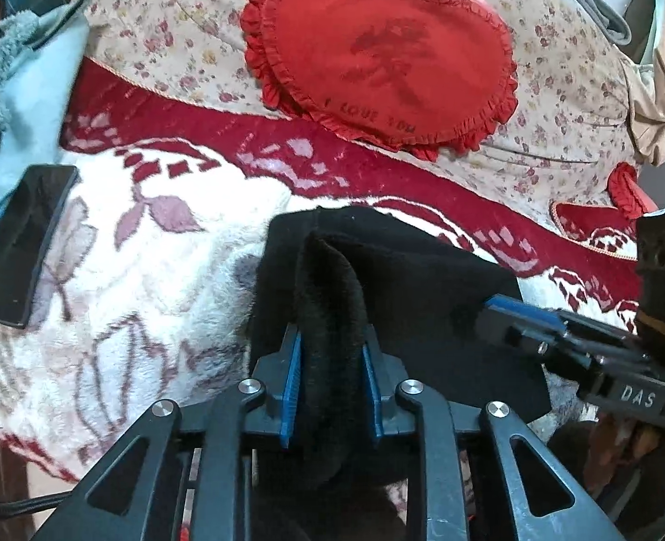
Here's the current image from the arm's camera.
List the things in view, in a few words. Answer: Black cloth, grippers, phone, red pillow, floral blanket
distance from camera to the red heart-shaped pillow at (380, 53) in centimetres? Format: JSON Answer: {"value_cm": 28.3}
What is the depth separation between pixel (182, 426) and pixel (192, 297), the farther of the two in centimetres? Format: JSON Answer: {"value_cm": 10.4}
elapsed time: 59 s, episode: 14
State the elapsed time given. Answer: The elapsed time is 59 s.
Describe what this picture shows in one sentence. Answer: A dark gripper with blue-lined jaws holds a fold of black cloth over a bed with a white and red floral blanket, with a red ruffled pillow behind it and a phone to the left.
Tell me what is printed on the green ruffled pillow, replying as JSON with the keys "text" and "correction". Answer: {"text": "I LOVE YOU", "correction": "The ruffled pillow is red, not green."}
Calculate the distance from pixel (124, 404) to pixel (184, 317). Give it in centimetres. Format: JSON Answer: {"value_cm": 7.1}
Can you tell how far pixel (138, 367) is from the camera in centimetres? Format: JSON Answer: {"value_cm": 13.8}
